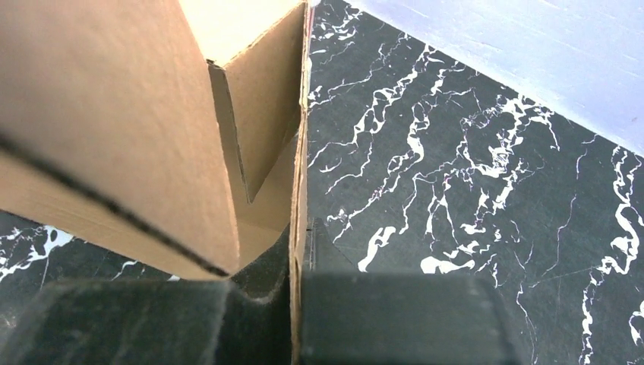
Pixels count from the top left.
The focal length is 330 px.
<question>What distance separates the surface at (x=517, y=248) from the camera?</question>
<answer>It's about 11.8 in away.</answer>
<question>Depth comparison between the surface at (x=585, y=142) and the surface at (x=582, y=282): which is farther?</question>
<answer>Farther: the surface at (x=585, y=142)</answer>
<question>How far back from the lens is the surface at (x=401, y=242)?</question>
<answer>Approximately 11.4 in.</answer>
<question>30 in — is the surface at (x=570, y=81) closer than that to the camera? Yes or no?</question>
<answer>yes</answer>
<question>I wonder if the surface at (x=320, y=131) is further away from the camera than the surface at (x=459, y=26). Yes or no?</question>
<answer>no</answer>
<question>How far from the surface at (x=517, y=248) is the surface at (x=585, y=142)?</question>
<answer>Approximately 7.5 in.</answer>
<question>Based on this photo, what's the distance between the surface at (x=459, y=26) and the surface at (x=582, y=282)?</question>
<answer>Close to 12.8 in.</answer>
